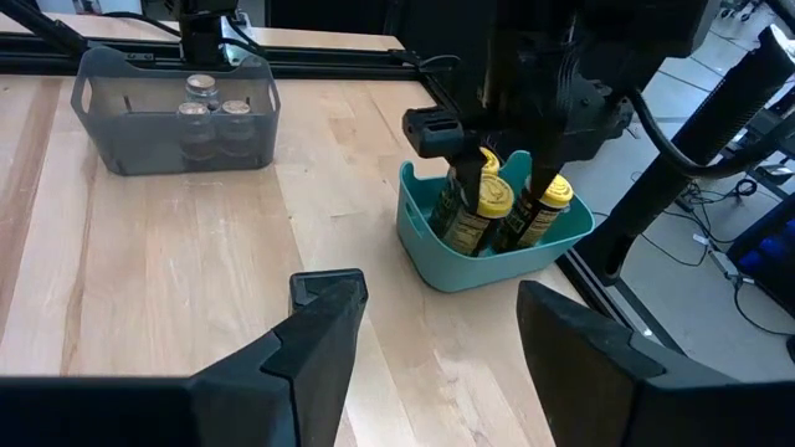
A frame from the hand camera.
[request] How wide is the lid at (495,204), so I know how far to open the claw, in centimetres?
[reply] 3.2 cm
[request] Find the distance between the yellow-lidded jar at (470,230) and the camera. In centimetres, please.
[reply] 39.8 cm
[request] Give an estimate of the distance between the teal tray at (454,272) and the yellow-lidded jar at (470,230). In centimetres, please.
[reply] 4.5 cm
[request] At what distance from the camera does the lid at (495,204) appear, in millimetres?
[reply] 371 mm
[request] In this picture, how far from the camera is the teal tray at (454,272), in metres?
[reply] 0.394 m
